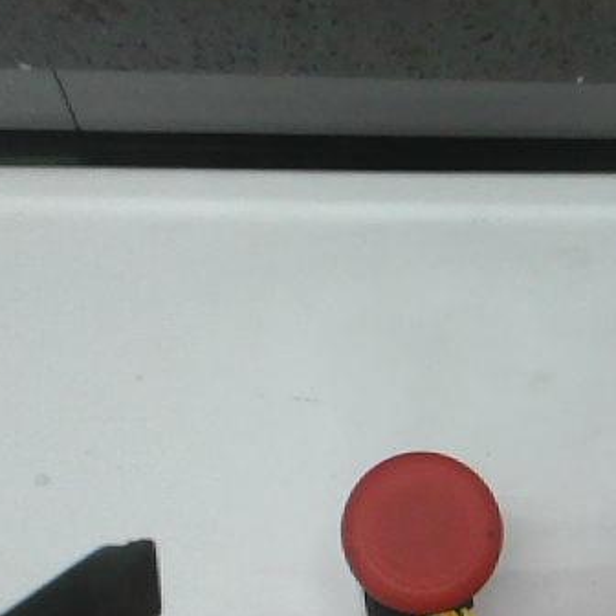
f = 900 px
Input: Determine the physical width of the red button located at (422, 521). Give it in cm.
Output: Close to 3.8 centimeters.
